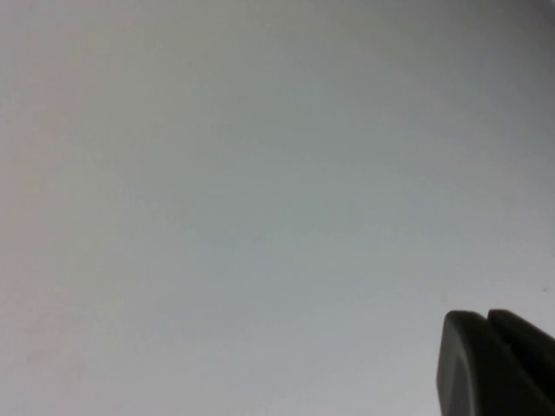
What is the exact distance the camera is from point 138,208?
1.136 ft

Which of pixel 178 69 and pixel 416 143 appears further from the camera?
pixel 416 143

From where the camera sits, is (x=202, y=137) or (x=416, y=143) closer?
(x=202, y=137)

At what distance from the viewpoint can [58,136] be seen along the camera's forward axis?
33.0 centimetres

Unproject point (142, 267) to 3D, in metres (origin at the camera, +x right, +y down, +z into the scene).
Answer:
(-0.090, 0.040, 0.351)

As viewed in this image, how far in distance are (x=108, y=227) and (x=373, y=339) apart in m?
0.208

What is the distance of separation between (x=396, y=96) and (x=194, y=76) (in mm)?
144

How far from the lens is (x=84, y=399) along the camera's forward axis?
1.164 ft

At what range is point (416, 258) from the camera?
15.67 inches

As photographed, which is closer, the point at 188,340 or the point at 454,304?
the point at 188,340

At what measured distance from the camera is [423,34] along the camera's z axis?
384 mm

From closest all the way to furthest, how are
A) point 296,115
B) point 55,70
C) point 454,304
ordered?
point 55,70 → point 296,115 → point 454,304

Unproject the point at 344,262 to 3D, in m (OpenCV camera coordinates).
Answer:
(0.048, 0.040, 0.383)

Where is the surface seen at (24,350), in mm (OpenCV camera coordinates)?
(-162, 92, 341)

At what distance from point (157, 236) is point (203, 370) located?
0.100 metres

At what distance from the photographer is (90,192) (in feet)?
1.111

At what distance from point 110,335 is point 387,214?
0.212 meters

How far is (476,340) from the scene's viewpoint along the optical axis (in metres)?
0.094

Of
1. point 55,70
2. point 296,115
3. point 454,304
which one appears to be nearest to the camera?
point 55,70

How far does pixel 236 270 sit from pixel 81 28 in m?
0.182

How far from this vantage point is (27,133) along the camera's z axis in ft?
1.067

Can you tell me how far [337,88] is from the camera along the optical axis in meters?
0.369

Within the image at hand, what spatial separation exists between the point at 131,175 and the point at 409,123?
198 mm
